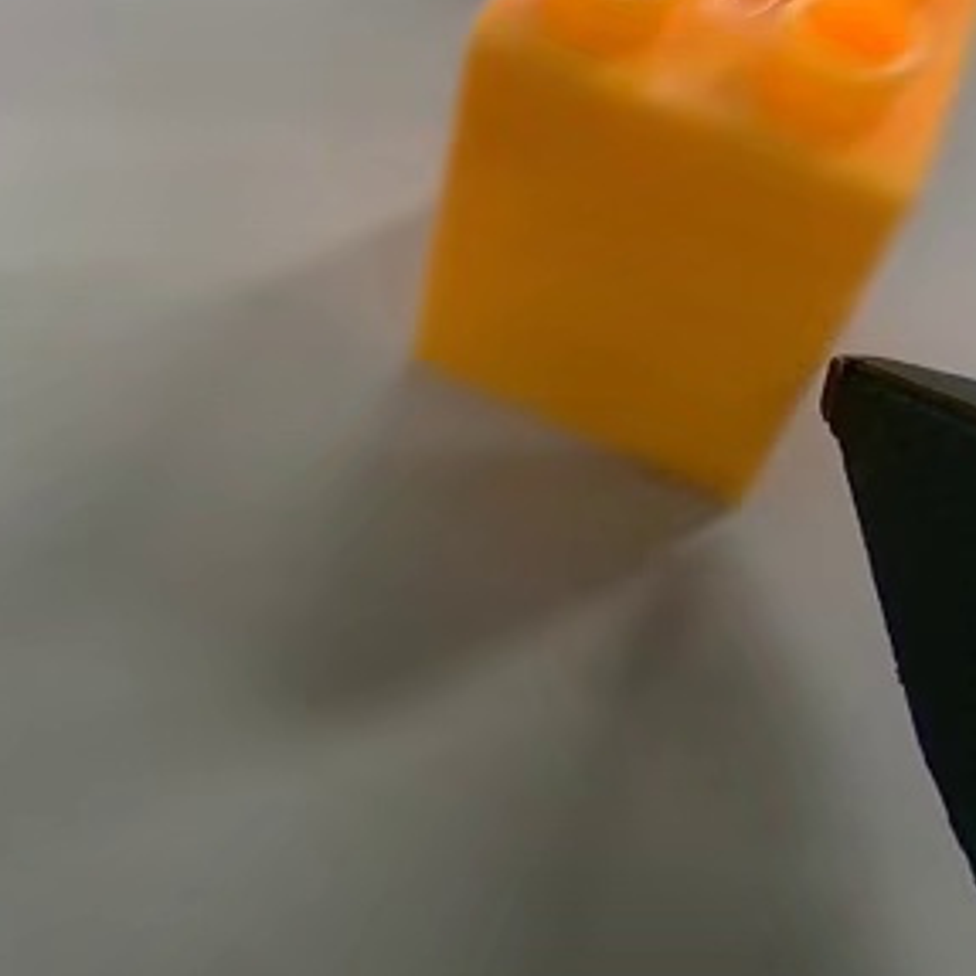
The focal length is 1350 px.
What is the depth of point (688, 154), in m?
0.094
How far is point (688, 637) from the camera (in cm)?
10.4
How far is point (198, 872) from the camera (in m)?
0.091
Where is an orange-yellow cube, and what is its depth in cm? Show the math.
Location: (719, 66)
Edge pixels: (477, 31), (898, 215)
Span in pixels = sqrt((898 - 477)^2 + (215 - 31)^2) = 459 px
Actual span ≈ 3.1 cm
Distance from the camera = focal length * actual span / span in pixels = 1350 * 3.1 / 459 = 9.1 cm
